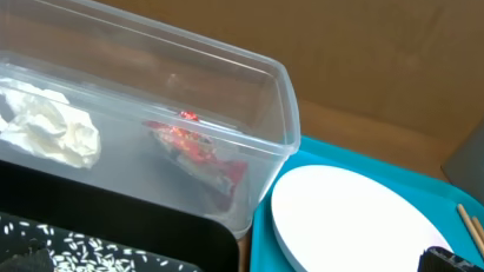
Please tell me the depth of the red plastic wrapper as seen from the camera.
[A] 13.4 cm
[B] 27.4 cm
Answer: B
